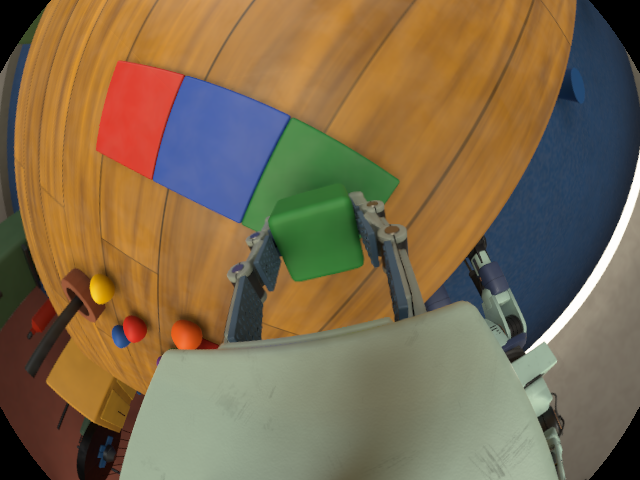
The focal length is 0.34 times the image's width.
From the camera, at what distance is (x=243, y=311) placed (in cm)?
9.3

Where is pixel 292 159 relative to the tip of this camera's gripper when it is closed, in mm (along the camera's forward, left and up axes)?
(32, 24, 68)

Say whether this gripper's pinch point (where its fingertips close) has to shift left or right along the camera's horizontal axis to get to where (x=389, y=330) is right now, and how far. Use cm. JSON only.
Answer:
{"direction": "right", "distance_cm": 1.8}

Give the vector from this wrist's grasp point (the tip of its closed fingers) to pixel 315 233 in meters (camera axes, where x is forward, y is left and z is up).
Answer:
(-0.022, 0.000, -0.007)

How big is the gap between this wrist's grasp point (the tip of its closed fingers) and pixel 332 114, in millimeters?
112

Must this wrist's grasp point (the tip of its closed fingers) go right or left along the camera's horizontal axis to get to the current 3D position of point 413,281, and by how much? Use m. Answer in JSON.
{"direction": "right", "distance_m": 0.042}

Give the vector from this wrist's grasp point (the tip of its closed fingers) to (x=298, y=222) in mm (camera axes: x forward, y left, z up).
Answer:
(-27, 12, 1)

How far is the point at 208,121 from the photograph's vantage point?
0.579ft

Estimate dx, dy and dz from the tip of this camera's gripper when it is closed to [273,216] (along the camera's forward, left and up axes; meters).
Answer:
(-0.025, 0.029, 0.005)

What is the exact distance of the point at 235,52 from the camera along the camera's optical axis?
147 millimetres

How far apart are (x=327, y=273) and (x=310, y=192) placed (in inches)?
2.53

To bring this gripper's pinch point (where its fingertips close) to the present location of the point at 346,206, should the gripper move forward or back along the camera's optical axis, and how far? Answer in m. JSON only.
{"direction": "back", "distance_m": 0.031}

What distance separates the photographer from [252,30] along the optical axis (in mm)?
136

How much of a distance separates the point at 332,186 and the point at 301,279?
7.6 cm

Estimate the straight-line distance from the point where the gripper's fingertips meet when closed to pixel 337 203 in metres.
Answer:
0.037

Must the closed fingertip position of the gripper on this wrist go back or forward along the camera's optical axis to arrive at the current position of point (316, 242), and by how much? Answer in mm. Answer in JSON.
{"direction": "back", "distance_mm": 19}

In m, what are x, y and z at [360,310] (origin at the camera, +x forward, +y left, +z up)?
(0.315, -0.062, -0.107)

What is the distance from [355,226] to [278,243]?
0.055 m

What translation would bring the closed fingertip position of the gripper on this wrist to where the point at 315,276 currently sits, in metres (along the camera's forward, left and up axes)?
(-0.004, 0.001, -0.039)

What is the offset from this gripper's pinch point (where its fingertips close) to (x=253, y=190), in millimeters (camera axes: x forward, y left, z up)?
(46, 67, 41)
